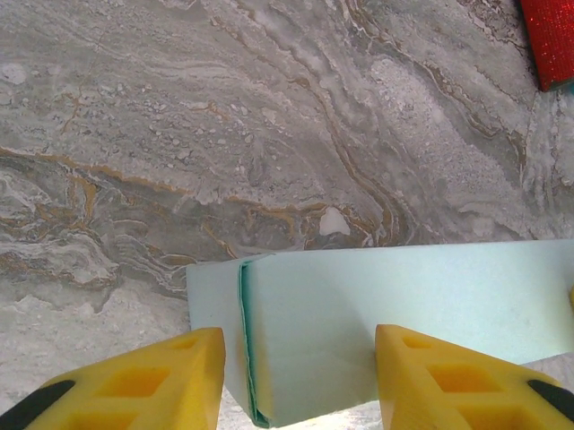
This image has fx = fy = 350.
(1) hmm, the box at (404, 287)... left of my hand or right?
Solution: right
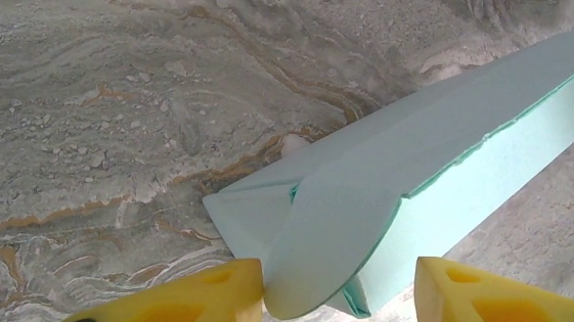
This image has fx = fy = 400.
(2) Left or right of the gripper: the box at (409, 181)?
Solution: right
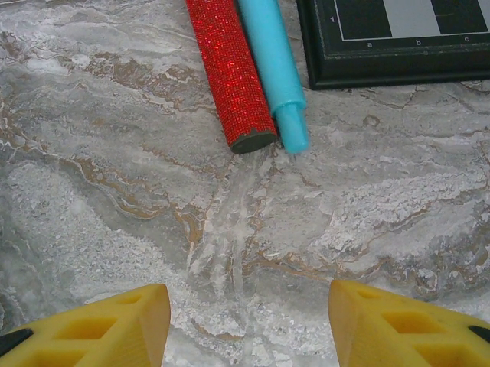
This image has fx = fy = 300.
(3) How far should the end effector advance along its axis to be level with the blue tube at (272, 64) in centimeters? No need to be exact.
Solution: 19 centimetres
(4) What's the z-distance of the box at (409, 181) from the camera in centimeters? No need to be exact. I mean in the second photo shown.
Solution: 9 centimetres
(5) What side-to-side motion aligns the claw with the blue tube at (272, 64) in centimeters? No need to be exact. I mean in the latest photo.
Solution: right by 2 centimetres
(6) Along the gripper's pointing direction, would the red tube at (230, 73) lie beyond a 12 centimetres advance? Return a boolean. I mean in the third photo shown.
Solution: true
